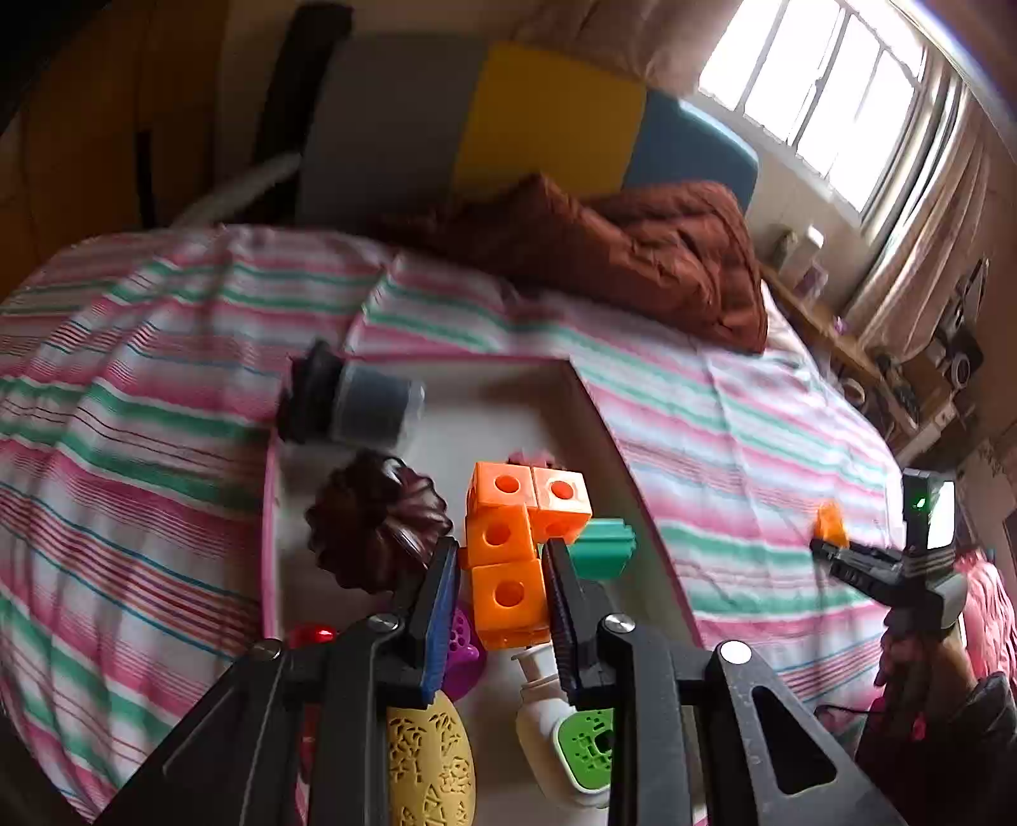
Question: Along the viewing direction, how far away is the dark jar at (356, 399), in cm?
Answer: 18.1 centimetres.

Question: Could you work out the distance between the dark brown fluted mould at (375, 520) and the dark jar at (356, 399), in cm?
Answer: 6.5 centimetres.

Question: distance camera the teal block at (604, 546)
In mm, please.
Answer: 171 millimetres.

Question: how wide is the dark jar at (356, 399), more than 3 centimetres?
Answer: Yes.

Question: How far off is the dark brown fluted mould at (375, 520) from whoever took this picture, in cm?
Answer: 14.7 centimetres.

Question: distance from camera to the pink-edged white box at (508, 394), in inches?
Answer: 10.3 inches.

